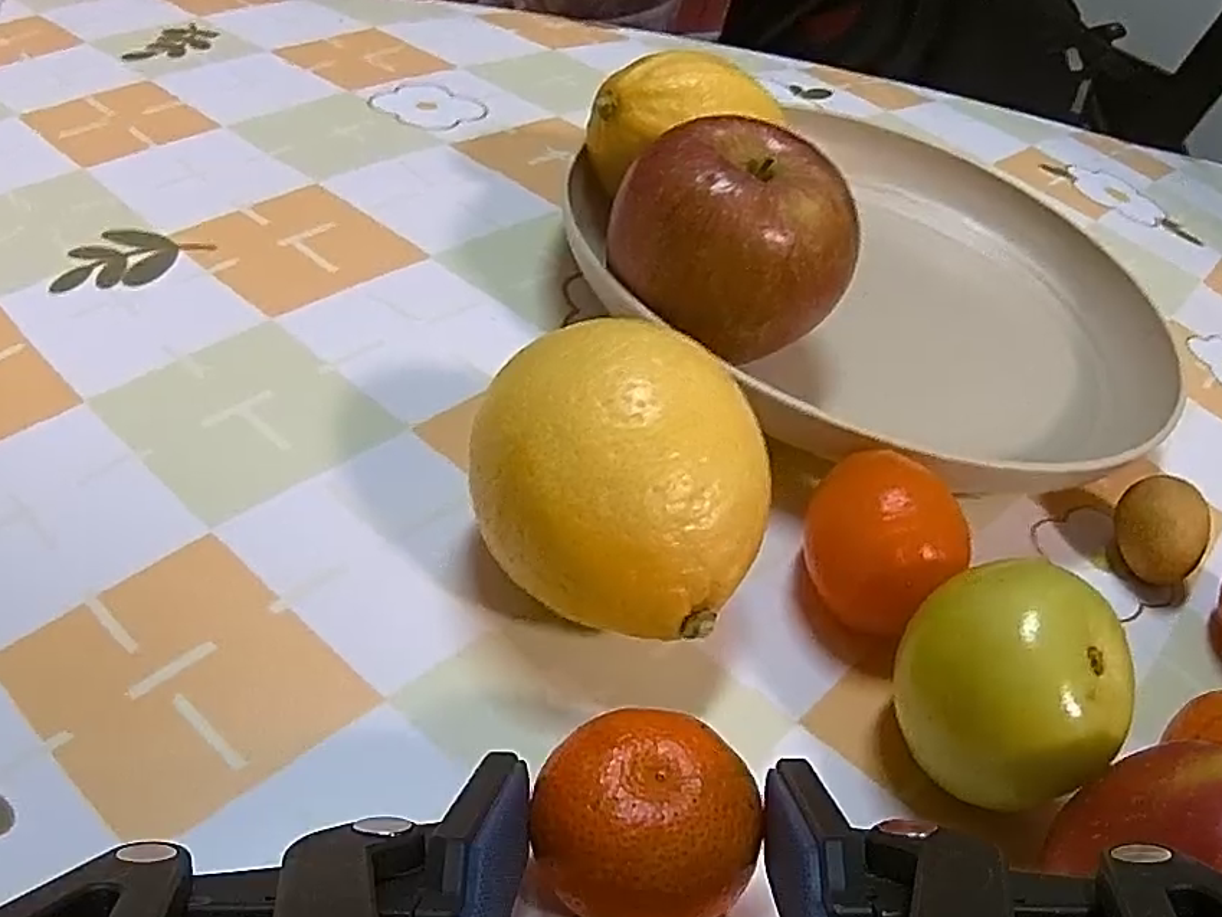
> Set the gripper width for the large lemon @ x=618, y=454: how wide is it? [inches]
2.2 in
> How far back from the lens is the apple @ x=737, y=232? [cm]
24.2 cm
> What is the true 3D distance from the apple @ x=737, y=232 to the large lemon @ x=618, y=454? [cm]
8.4 cm
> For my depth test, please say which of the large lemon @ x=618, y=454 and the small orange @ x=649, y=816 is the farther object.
The large lemon
